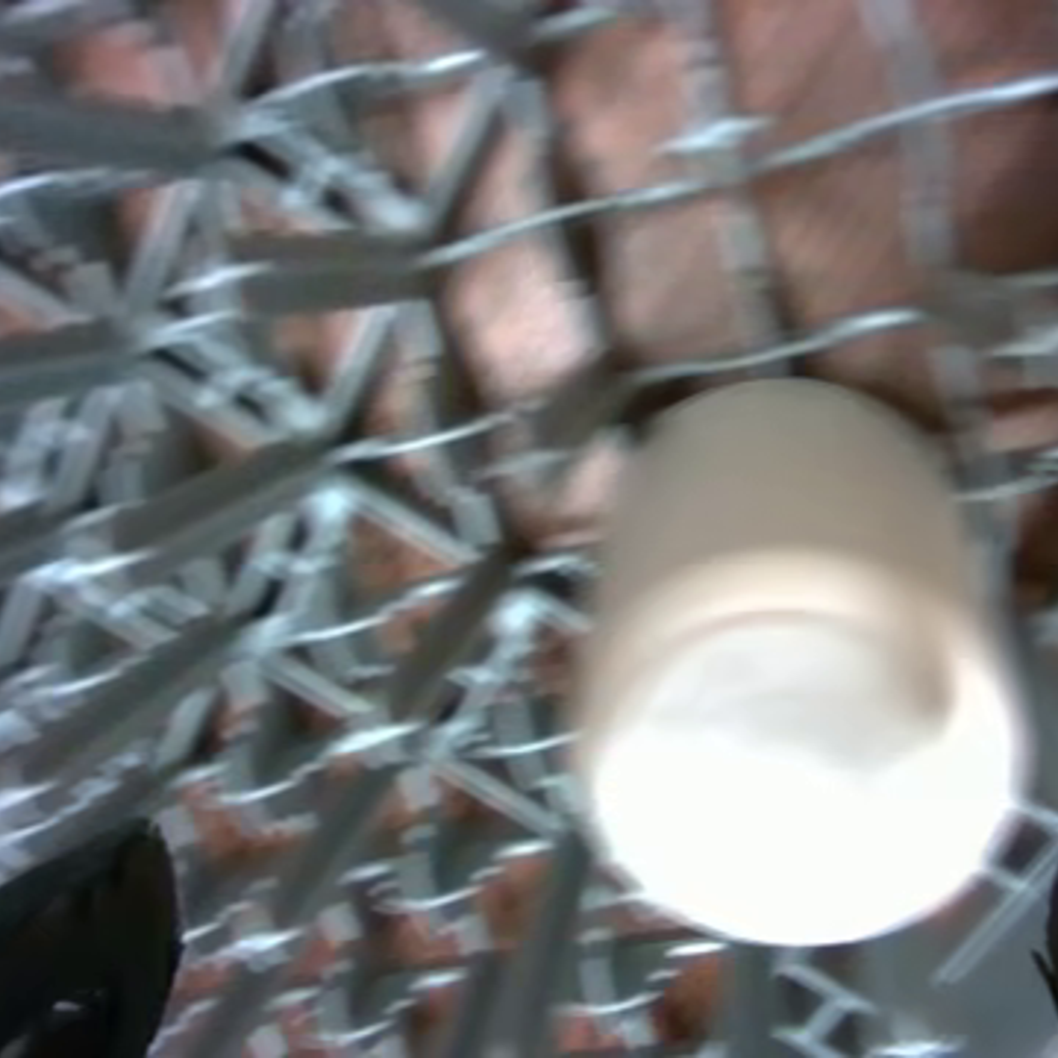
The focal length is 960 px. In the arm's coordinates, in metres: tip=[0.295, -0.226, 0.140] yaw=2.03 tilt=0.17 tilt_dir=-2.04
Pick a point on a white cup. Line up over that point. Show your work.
White cup: pixel (794, 662)
Spot straight below the gripper: (645, 660)
Error right in the picture ≈ 0.022 m
Error up in the picture ≈ 0.001 m
Picture right, in the arm's axes = (cos(yaw), sin(yaw)) = (cos(2.03), sin(2.03)) = (-0.443, 0.896)
Picture up, in the arm's axes = (-sin(yaw), cos(yaw)) = (-0.896, -0.443)
Move = error right × picture right + error up × picture up = 0.022 × (-0.443, 0.896) + 0.001 × (-0.896, -0.443) = (-0.011, 0.019) m
Target = tip + move = (0.295, -0.226) + (-0.011, 0.019) = (0.284, -0.207) m
Length of the move = √((-0.011)² + 0.019²) = 0.022 m
Lined up already (within 0.02 m)? 0.022 ≥ 0.02, so no
